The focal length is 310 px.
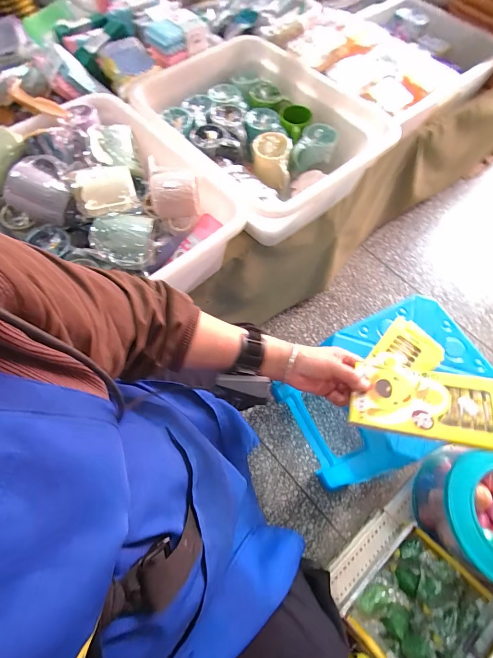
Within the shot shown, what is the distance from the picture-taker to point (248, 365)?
41.1 centimetres

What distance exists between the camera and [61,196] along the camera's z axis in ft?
2.02

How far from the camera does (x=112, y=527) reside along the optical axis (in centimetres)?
18.6

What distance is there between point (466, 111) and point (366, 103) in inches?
20.72

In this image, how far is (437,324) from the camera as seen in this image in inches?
27.21

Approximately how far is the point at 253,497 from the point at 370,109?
0.95 m

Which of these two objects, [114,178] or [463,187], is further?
[463,187]

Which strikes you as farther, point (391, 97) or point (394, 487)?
point (394, 487)

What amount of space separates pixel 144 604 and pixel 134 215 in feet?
1.90

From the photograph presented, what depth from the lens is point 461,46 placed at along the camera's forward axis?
105.9 centimetres

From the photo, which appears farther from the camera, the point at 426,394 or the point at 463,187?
the point at 463,187

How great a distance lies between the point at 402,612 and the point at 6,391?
0.92m

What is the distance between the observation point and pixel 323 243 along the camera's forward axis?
3.140 ft

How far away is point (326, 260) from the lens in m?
1.04

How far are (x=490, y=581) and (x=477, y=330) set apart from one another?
2.855ft

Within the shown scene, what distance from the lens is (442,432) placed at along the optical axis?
0.37 metres

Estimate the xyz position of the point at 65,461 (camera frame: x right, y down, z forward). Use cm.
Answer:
(-10.3, 7.6, 17.5)

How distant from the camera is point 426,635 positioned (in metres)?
0.64

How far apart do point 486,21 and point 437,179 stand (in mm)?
560

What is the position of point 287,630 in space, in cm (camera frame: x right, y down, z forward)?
(5.9, 44.2, 44.2)

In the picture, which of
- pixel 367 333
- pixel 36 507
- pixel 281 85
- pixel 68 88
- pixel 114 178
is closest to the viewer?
pixel 36 507

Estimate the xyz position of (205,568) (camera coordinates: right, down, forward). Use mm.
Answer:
(-43, 247, 313)

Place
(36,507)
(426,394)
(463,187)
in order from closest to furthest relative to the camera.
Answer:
1. (36,507)
2. (426,394)
3. (463,187)
